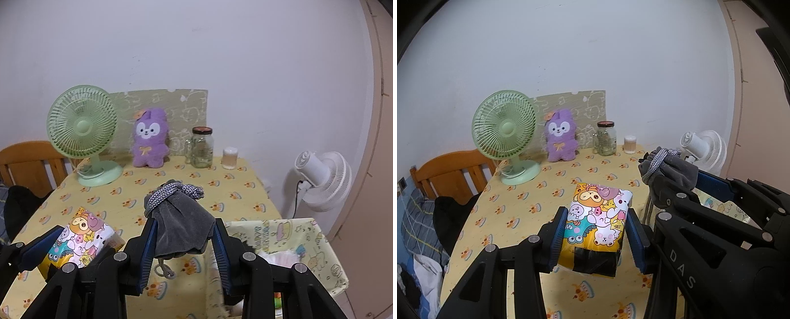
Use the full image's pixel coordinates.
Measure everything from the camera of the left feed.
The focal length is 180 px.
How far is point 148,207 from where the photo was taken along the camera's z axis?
11.8 centimetres

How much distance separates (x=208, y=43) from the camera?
57.0 centimetres

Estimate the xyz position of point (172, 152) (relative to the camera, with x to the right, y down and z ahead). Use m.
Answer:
(-0.102, -0.031, 0.737)

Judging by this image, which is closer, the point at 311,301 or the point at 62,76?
the point at 311,301

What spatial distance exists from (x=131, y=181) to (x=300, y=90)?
0.792m

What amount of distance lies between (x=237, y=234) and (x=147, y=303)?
0.186 meters

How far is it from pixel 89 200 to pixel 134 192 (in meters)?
0.140

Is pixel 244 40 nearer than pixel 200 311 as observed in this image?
No

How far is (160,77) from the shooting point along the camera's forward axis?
61.4 centimetres

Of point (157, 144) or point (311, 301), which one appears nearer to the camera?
point (311, 301)

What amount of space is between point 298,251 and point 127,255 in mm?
325

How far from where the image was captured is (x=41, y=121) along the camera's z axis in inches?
23.56

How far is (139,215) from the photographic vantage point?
0.394 meters

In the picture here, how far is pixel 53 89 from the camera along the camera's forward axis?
556 millimetres

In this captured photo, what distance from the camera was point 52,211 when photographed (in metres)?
0.358

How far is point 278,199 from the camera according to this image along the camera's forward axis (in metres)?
0.875

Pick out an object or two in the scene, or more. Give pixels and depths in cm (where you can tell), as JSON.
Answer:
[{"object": "braided grey-white cord", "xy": [163, 194]}, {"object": "grey velvet drawstring pouch", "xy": [183, 226], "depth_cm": 10.6}, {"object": "pack", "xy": [83, 240], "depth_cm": 10.0}, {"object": "fabric storage box", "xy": [300, 240], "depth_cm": 26.5}, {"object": "white floor fan", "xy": [325, 180], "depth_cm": 59.6}]

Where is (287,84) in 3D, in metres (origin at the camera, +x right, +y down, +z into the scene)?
(0.395, -0.335, 0.641)
